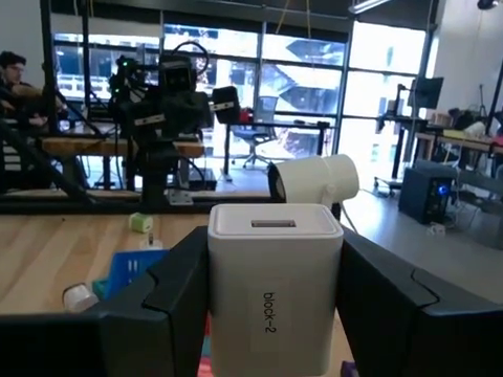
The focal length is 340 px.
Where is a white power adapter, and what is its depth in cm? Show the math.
Location: (274, 241)
Endpoints: (211, 290), (334, 290)
Apparent size = 334 − 211 = 123 px
Physical size ≈ 3.3 cm
Depth = focal length × physical size / apparent size = 340 × 3.3 / 123 = 9.1 cm
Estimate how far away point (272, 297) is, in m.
0.091
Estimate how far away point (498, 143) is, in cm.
275.8
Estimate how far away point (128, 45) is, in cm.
370.1
